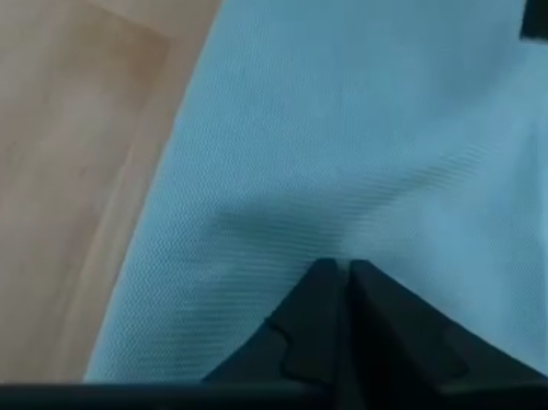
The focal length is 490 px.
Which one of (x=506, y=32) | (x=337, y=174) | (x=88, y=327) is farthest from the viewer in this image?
(x=506, y=32)

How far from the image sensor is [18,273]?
0.235ft

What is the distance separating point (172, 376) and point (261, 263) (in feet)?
0.082

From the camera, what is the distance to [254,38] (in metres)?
0.102

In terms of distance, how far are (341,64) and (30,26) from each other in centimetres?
6.2

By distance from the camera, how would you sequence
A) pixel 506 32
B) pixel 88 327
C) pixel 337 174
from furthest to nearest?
pixel 506 32
pixel 337 174
pixel 88 327

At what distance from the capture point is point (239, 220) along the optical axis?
9.2 centimetres

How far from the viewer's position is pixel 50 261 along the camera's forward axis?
74 millimetres

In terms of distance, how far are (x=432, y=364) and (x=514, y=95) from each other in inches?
3.46

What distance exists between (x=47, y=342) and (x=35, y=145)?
30 millimetres

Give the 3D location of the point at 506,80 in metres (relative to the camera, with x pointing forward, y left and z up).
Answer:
(0.123, -0.060, 0.032)

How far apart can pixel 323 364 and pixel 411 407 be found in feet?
0.055

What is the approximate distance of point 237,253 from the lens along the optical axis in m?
0.091

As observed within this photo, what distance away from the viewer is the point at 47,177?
2.99 inches

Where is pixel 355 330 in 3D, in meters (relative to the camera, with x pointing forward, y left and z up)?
(0.092, -0.015, -0.024)

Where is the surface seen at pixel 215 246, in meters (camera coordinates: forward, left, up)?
(0.089, 0.010, -0.007)

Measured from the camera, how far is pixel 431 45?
0.118 m

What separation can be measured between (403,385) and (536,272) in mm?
61

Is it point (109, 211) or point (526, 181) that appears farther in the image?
point (526, 181)

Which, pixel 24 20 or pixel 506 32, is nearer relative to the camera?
pixel 24 20

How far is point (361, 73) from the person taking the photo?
0.361 ft

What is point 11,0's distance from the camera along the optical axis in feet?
0.261

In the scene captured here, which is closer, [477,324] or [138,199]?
[138,199]
